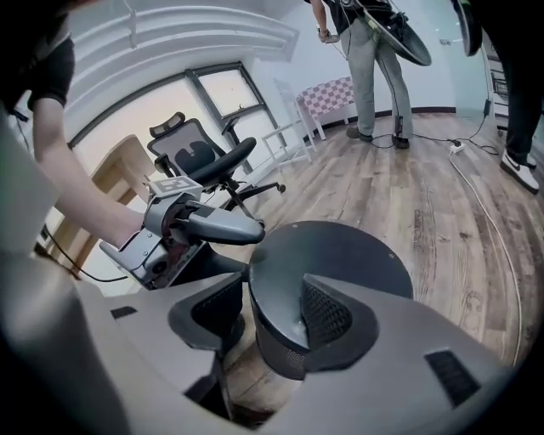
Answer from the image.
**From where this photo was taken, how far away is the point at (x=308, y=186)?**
87.2 cm

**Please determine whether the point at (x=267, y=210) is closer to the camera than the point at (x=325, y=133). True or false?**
true

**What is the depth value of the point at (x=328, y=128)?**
228.6 cm

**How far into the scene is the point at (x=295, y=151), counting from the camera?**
171.4 cm

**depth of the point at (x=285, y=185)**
107.3 cm

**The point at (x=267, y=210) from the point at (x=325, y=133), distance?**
207.5 cm

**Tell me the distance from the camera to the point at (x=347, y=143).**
118.7 cm

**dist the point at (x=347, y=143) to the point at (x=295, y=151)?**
73.1 cm

